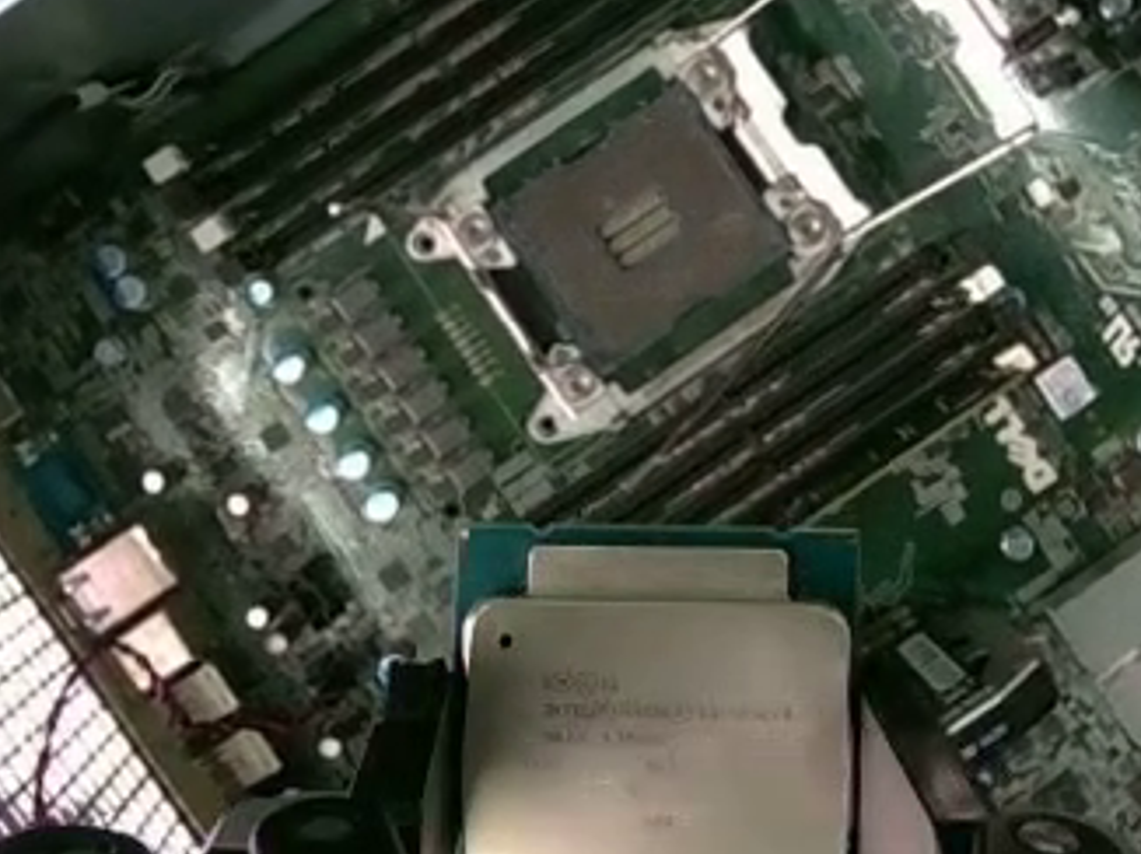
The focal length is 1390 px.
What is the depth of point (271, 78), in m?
0.352
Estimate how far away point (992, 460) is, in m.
0.355
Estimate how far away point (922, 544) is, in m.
0.354
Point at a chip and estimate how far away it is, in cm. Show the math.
Position in the image: (638, 229)
Endpoints: (544, 292), (743, 168)
Size in pixels = √((743 - 544)² + (292 - 168)²) = 234 px
Actual size ≈ 5.9 cm
Depth = focal length × actual size / size in pixels = 1390 × 5.9 / 234 = 35.0 cm
